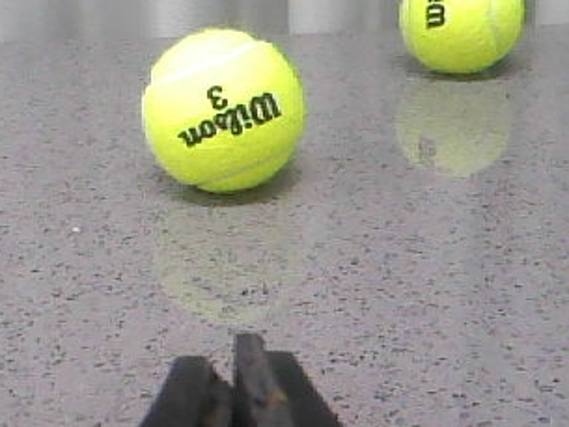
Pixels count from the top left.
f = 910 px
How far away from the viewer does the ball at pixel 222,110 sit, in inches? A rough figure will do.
14 in.
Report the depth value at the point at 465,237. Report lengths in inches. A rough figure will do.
14 in.
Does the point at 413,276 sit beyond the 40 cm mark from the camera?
No.
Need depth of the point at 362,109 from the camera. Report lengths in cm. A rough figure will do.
50 cm.
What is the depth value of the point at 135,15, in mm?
655 mm.
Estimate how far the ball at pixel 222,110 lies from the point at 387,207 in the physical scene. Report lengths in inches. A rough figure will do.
3 in.
